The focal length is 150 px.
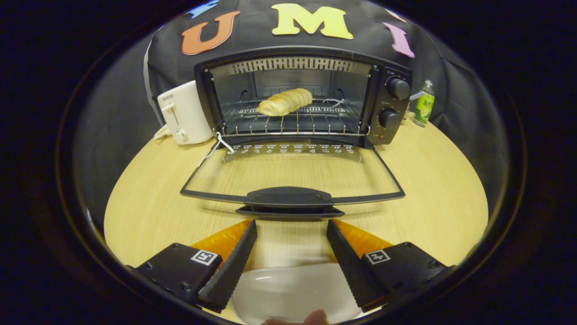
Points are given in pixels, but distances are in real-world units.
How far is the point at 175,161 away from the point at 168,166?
2.0 centimetres

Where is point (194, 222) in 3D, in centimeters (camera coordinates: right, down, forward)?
(-12.9, 8.7, 14.3)

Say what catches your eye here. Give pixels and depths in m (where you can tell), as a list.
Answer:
- black toaster oven (387, 95): 0.159 m
- small green-labelled bottle (423, 104)
- white string (222, 141)
- wire rack (293, 123)
- white pop-up toaster (185, 113): 0.203 m
- white plate (293, 289)

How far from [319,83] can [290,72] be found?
0.299 feet

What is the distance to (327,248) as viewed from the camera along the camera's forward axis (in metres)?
0.124

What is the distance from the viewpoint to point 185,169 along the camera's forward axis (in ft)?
0.713

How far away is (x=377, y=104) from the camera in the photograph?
17.6cm

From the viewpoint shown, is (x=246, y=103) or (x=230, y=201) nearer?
(x=230, y=201)

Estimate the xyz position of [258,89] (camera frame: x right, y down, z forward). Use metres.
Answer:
(-0.099, -0.246, 0.351)

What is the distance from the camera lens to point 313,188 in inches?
7.37

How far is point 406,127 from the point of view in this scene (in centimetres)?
32.4

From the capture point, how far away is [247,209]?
0.136 metres

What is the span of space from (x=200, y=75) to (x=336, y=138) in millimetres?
249

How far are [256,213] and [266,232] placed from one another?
0.033 metres

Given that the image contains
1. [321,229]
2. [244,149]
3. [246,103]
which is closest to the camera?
[321,229]

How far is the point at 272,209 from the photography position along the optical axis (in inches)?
5.21

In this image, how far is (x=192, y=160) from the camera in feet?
0.772

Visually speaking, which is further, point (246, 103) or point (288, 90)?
point (246, 103)
